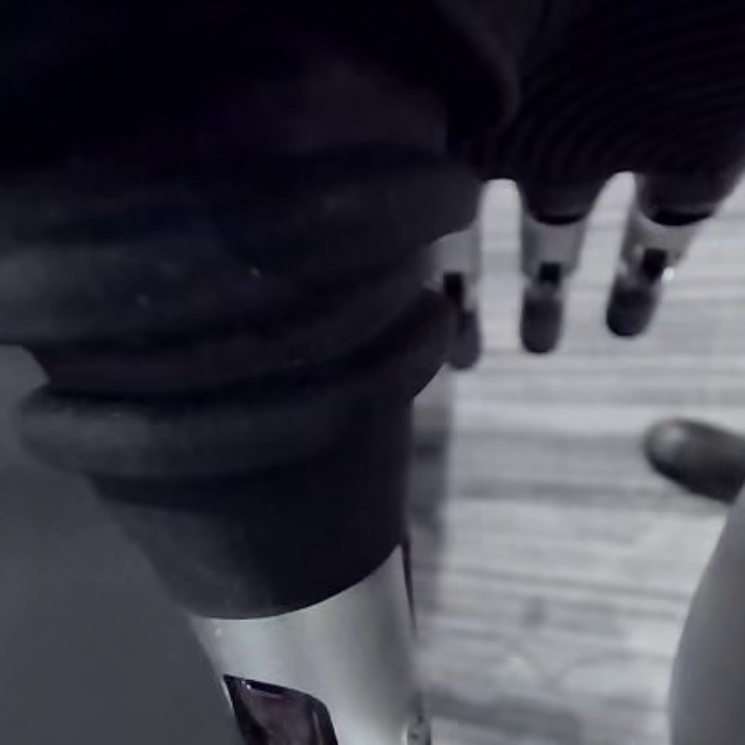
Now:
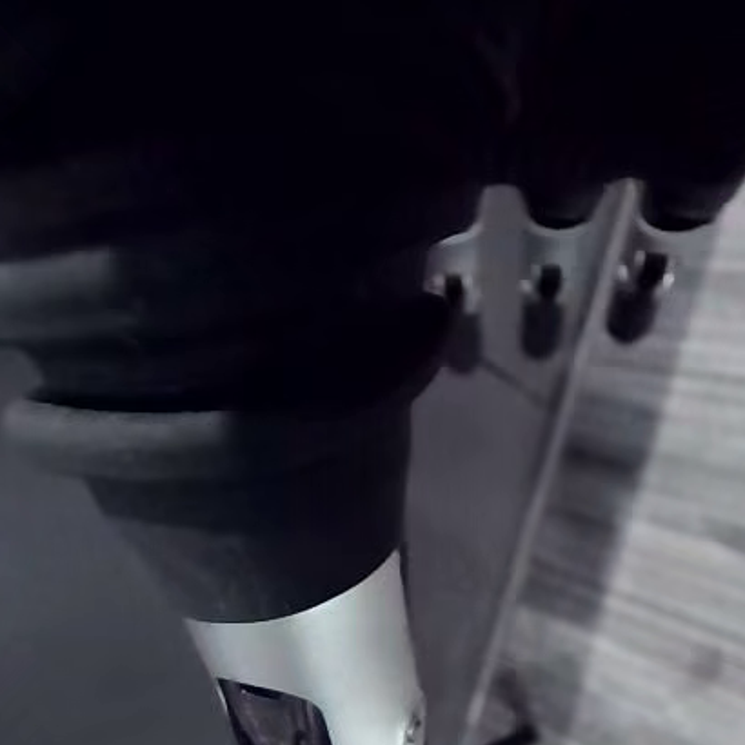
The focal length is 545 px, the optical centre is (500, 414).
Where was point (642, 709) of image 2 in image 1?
[488, 669]
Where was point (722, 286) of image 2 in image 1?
[484, 269]
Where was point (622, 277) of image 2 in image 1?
on the gripper
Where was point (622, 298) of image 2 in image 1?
on the gripper
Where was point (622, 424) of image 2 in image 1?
[422, 412]
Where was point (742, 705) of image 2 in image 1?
[567, 639]
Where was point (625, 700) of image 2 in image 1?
[473, 666]
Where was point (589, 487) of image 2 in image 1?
hidden
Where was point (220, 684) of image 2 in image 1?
on the gripper
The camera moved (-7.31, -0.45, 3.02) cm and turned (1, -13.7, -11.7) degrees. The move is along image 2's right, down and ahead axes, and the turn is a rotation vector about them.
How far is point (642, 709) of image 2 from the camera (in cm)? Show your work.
Same point in image 1: (488, 669)
Lens distortion: small
With the camera's turn undone = (488, 669) rotated by (-1, 13.7, 11.7) degrees = (565, 689)
Shift in x = 565 - 642 = -77 px
Pixels from centre = 565 - 500 = 65 px
Depth = (focal length × move right - pixels from centre × move ahead) / shift = (545 × (-7.31) - 65 × 3.02) / (-77) = (-3983.95 - 196.3) / (-77) = -4180.25 / (-77) = 54.3 cm
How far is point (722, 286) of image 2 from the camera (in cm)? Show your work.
Same point in image 1: (484, 269)
Lens distortion: small
With the camera's turn undone = (484, 269) rotated by (-1, 13.7, 11.7) degrees = (645, 288)
Shift in x = 645 - 722 = -77 px
Pixels from centre = 645 - 500 = 145 px
Depth = (focal length × move right - pixels from centre × move ahead) / shift = (545 × (-7.31) - 145 × 3.02) / (-77) = (-3983.95 - 437.9) / (-77) = -4421.85 / (-77) = 57.4 cm
